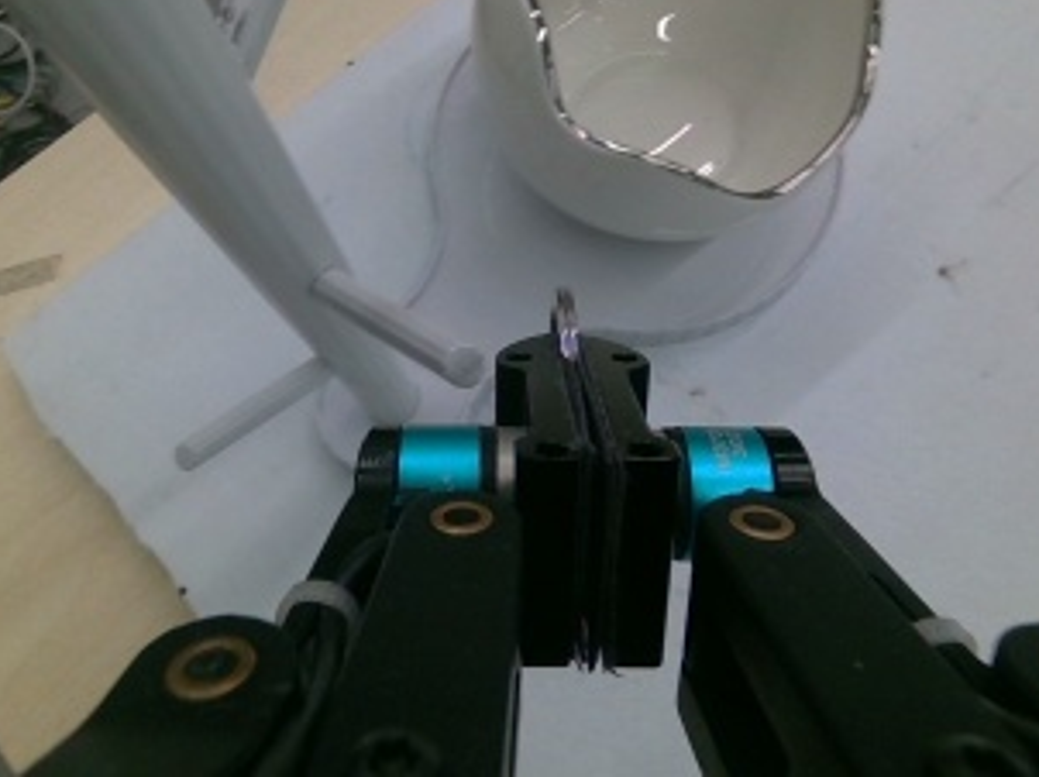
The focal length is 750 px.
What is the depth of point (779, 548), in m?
0.07
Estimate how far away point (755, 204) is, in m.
0.23
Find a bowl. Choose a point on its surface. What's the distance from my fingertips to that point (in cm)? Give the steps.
Where the fingertips would meet: pixel (555, 414), depth ≈ 11.4 cm
Bowl: pixel (676, 63), depth ≈ 29.7 cm
Ahead = object depth − fingertip depth = 29.7 − 11.4 = 18.3 cm
Right of the fingertips ≈ 6.4 cm
Down from the fingertips ≈ -12.8 cm
Total distance = √(ahead² + right² + down²) = √(18.3² + 6.4² + (-12.8)²) = 23.2 cm
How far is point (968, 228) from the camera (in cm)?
30.3
